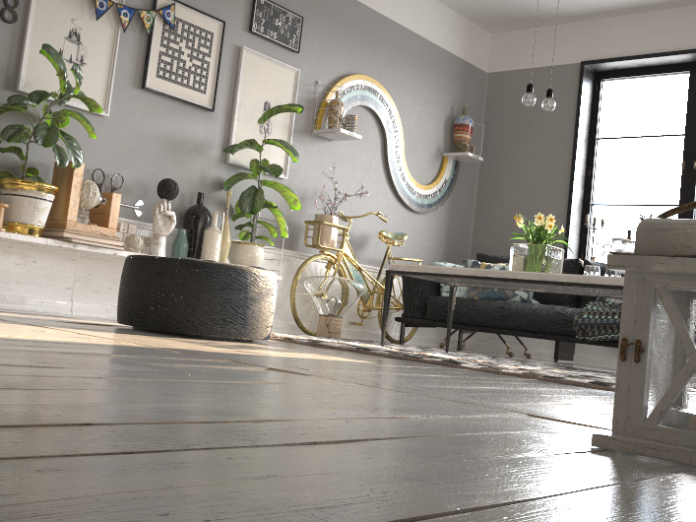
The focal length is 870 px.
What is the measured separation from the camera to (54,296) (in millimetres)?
4806

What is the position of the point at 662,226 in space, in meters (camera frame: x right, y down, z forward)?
(0.52, -0.06, 1.47)

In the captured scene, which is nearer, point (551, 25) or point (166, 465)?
point (166, 465)

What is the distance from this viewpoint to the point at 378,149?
705 centimetres

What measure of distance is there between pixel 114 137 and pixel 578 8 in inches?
171

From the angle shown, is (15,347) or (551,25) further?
(551,25)

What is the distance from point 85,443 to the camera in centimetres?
92

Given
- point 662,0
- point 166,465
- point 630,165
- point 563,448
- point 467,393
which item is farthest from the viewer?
point 630,165

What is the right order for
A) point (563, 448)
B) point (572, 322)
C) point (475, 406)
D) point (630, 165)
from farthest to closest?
1. point (630, 165)
2. point (572, 322)
3. point (475, 406)
4. point (563, 448)

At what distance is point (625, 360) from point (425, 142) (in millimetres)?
6209

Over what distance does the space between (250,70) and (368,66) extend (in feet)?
4.42

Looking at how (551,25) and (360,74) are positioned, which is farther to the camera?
(551,25)

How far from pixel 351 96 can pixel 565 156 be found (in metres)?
2.16

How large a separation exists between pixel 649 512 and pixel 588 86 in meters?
7.26

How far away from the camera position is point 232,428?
117 centimetres

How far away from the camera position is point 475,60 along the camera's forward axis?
8.14m

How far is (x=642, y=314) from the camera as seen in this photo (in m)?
1.47

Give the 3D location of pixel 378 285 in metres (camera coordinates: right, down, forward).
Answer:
(0.25, 0.20, 7.13)

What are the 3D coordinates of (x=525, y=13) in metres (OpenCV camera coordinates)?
(1.56, -2.18, 7.69)

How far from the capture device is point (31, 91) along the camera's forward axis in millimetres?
4609

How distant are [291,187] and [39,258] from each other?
2.08m

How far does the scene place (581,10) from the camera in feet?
24.6

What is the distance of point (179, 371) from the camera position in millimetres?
1990
